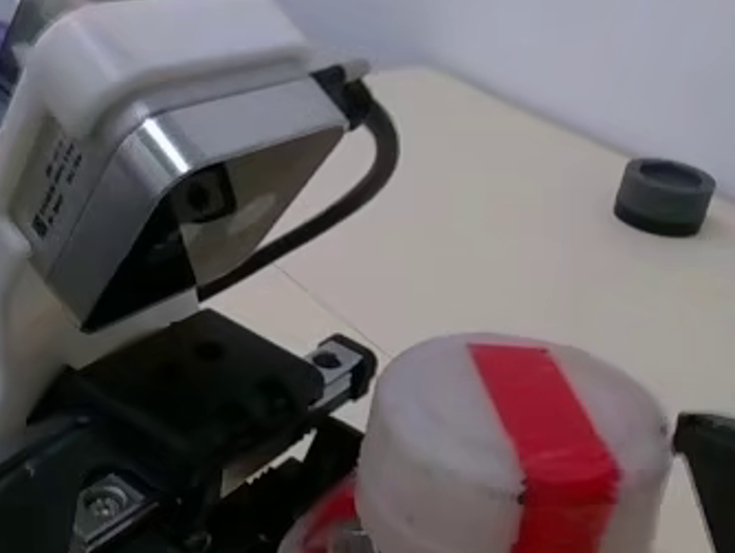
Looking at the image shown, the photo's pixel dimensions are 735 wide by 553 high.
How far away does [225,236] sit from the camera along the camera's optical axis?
148mm

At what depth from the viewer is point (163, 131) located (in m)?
0.12

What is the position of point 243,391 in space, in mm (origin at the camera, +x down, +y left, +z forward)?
(22, 24, 164)

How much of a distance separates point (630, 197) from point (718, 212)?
3.59 inches

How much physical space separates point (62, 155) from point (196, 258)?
0.03 metres

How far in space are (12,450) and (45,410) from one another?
0.09m

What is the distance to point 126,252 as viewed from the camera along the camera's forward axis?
122 mm

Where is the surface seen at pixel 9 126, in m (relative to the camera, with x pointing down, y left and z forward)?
(-0.022, 0.053, 0.127)

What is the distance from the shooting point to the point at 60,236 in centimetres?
12.9

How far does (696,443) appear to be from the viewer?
99 millimetres

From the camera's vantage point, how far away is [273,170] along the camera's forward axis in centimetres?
13.6

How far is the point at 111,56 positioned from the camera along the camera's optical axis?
0.12 metres

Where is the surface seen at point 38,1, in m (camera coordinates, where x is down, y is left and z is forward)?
(-0.333, 0.398, 1.058)

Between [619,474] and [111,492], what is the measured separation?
0.09 m

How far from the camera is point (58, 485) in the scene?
85mm

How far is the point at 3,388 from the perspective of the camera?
0.15m

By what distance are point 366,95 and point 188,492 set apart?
74 mm
